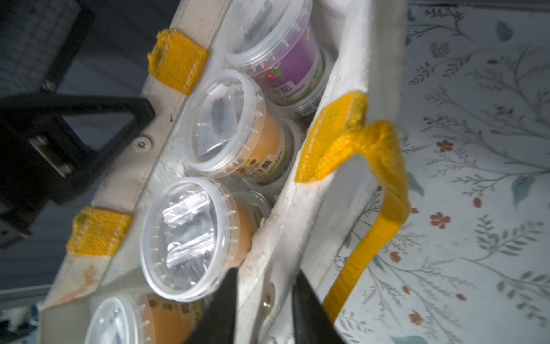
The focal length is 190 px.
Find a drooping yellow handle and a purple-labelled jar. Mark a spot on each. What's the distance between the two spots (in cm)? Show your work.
Drooping yellow handle: at (341, 138), depth ≈ 7.1 cm
Purple-labelled jar: at (268, 42), depth ≈ 12.2 cm
Offset in the image plane ≈ 6.9 cm
Depth offset = 12.2 − 7.1 = 5.1 cm
Straight-line distance = √(offset in the image plane² + depth offset²) = √(6.9² + 5.1²) = 8.6 cm
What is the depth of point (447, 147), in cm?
22.3
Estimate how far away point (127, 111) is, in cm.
13.2
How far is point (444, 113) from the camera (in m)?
0.232
